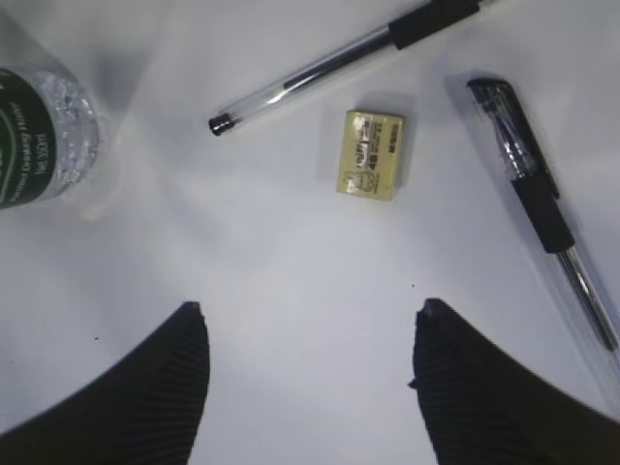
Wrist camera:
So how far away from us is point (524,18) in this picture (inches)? 6.4 inches.
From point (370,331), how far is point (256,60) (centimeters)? 12.6 centimeters.
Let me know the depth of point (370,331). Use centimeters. 21.2 centimeters.
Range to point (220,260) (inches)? 8.9 inches.
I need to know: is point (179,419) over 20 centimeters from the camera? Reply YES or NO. NO.
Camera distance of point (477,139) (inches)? 7.0 inches.
